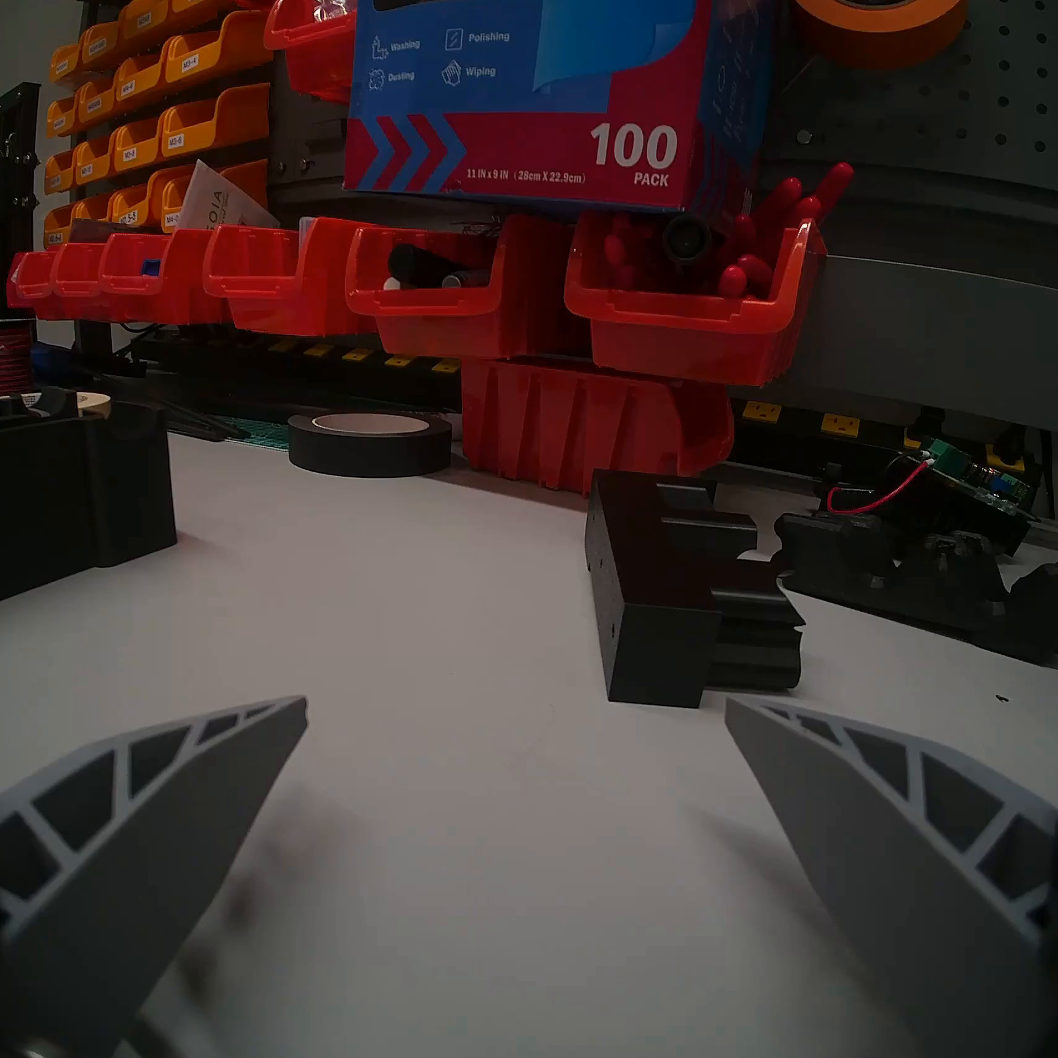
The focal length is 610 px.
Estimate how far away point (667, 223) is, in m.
0.253
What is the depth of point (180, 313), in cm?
45.2
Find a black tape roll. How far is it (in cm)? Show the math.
Position in the image: (357, 446)
Edges: (289, 444), (450, 444)
Size in pixels = 450 - 289 = 161 px
Physical size ~ 10.3 cm
Distance = focal length * physical size / size in pixels = 610 * 10.3 / 161 = 39.0 cm
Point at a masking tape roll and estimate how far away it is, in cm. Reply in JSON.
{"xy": [878, 38], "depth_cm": 27.7}
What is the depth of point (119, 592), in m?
0.206
